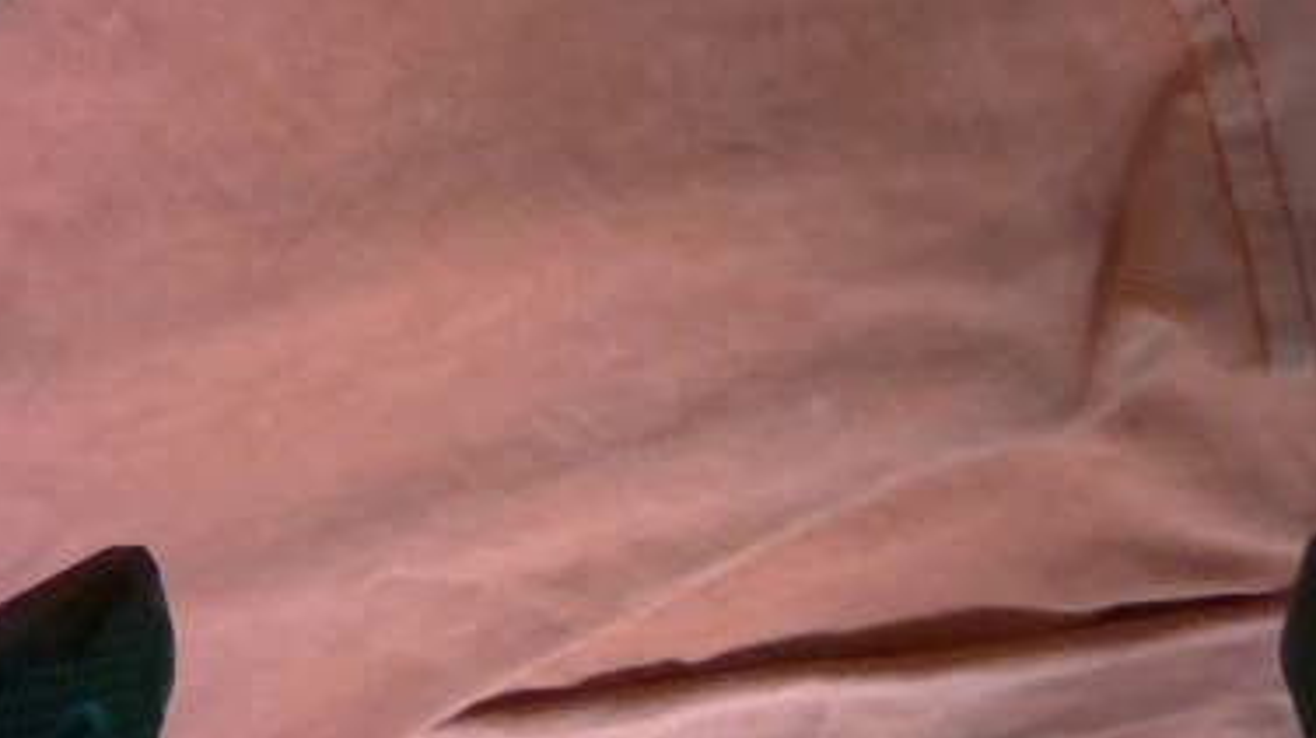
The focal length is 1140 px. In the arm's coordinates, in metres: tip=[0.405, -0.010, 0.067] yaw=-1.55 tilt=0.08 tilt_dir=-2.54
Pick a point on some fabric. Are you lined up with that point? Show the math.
Fabric: pixel (614, 218)
Spot straight below the gripper: (697, 202)
Gap right in the image ≈ -0.012 m
Gap up in the image ≈ -0.003 m
Image right, in the arm's axes = (cos(yaw), sin(yaw)) = (cos(-1.55), sin(-1.55)) = (0.021, -1.000)
Image up, in the arm's axes = (-sin(yaw), cos(yaw)) = (1.000, 0.021)
Move = gap right × image right + gap up × image up = -0.012 × (0.021, -1.000) + (-0.003) × (1.000, 0.021) = (-0.003, 0.012) m
Target = tip + move = (0.405, -0.010) + (-0.003, 0.012) = (0.402, 0.002) m
Length of the move = √((-0.003)² + 0.012²) = 0.012 m
Lined up (within 0.02 m)? 0.012 < 0.02, so yes
